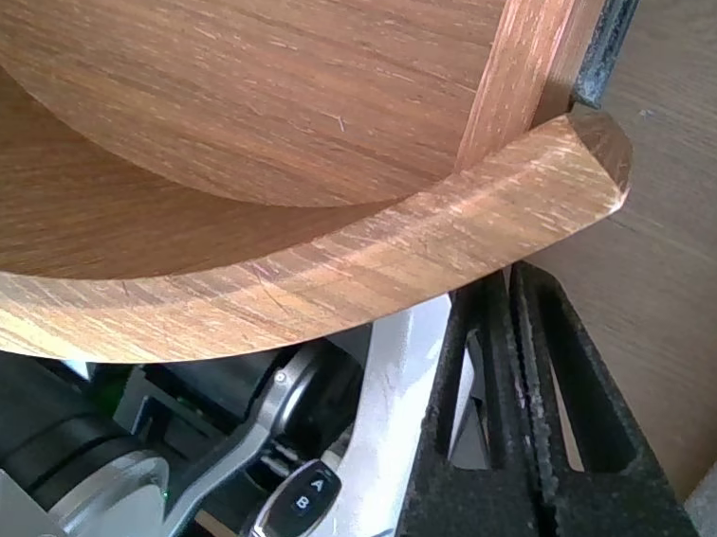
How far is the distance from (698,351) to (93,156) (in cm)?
59.4

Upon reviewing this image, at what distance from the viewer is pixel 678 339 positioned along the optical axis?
24.00 inches

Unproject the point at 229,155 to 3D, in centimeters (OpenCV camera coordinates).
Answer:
(-4.9, -4.4, 24.9)

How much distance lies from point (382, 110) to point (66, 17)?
5.43 inches

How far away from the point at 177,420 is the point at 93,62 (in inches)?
18.69

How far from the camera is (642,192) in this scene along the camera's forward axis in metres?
0.600

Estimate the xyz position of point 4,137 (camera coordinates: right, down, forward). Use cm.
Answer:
(-12.8, -4.8, 24.4)

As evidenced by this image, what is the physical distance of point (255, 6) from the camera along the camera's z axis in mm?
228

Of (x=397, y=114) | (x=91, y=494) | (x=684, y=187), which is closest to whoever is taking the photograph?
(x=397, y=114)

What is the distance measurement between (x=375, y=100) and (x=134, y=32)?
0.337ft

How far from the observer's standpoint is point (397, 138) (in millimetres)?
219

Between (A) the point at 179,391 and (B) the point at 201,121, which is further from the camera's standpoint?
(A) the point at 179,391

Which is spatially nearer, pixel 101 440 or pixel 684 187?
pixel 101 440

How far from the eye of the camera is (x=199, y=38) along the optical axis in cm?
24.1

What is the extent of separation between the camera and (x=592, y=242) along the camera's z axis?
63.2 centimetres

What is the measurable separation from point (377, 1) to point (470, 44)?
0.116 feet

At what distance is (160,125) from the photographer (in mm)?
258

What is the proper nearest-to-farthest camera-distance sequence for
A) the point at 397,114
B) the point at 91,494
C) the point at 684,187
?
1. the point at 397,114
2. the point at 91,494
3. the point at 684,187

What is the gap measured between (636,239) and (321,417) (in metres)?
0.375

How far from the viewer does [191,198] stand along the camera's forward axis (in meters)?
0.241

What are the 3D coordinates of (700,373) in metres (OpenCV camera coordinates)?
(0.368, 0.113, 0.607)

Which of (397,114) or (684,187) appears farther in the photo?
(684,187)

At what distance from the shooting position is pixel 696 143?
0.569 metres
